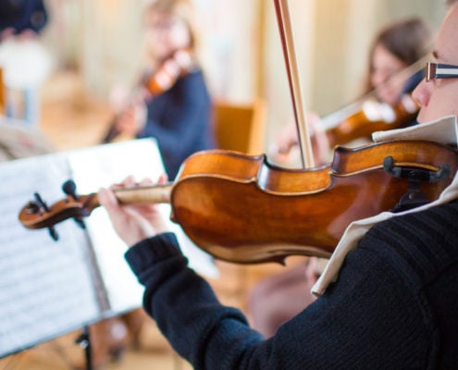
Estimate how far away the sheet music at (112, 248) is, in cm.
95.3
